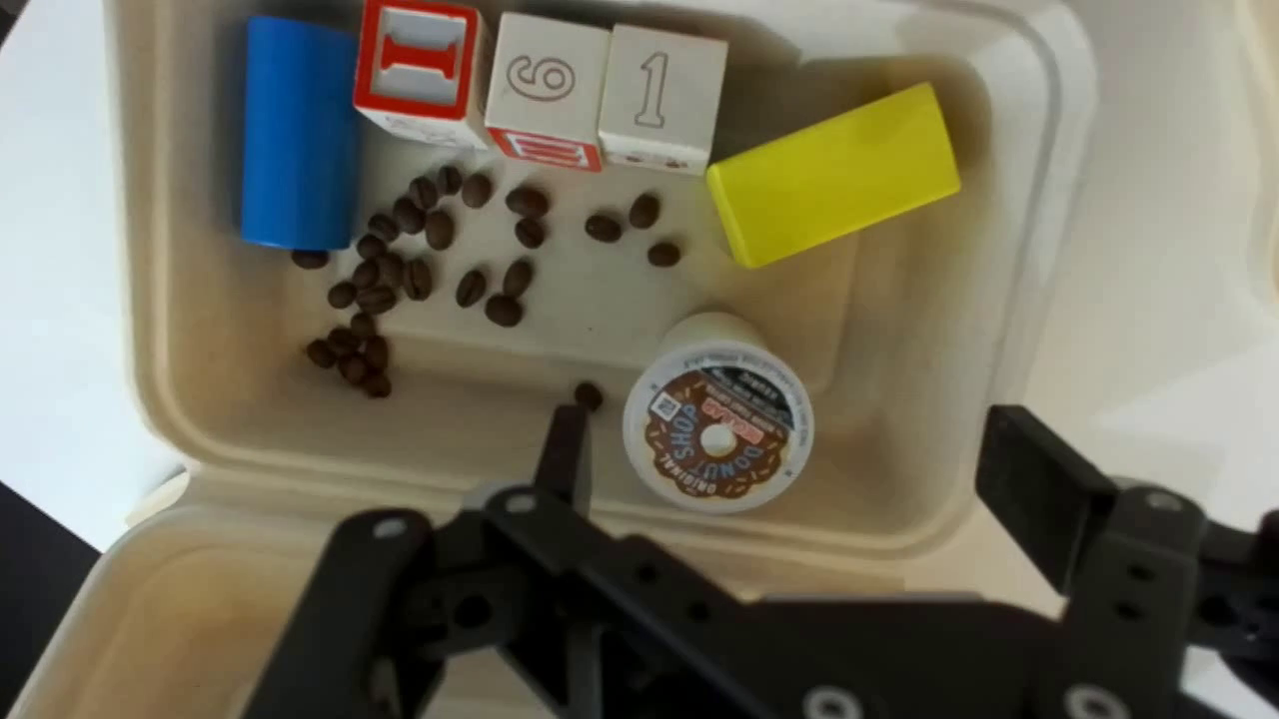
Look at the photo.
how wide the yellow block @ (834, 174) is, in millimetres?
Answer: About 30 mm.
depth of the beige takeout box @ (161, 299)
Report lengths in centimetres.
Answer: That's 20 cm.
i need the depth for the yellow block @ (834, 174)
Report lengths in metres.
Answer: Close to 0.19 m.
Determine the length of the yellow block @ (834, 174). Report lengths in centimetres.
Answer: 6 cm end to end.
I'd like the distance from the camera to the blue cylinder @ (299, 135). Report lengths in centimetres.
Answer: It's 20 cm away.
